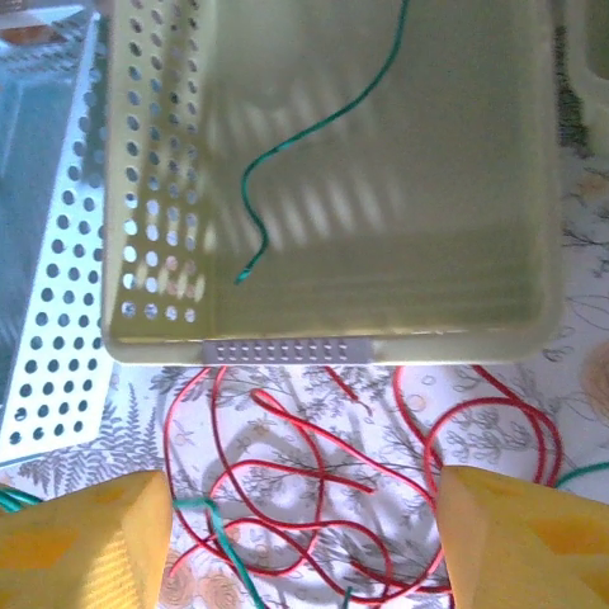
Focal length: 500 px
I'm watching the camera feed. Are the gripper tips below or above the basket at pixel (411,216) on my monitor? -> In the camera image, the gripper tips are below the basket at pixel (411,216).
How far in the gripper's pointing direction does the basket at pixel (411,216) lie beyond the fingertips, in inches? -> Something like 7.5 inches.
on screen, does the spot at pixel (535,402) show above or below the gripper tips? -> In the shot, the spot at pixel (535,402) is above the gripper tips.
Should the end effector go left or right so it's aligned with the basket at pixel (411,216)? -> I'm going with right.
